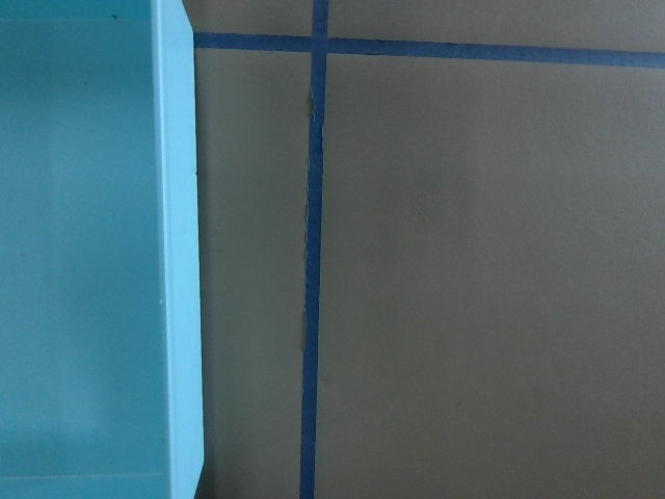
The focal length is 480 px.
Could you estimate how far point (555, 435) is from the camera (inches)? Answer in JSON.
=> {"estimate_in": 13.7}
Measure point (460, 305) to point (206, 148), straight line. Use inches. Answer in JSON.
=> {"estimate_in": 8.1}
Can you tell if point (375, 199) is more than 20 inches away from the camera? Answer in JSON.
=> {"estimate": false}
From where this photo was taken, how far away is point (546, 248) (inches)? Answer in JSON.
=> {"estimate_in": 13.4}
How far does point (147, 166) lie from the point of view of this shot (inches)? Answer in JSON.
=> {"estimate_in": 12.6}
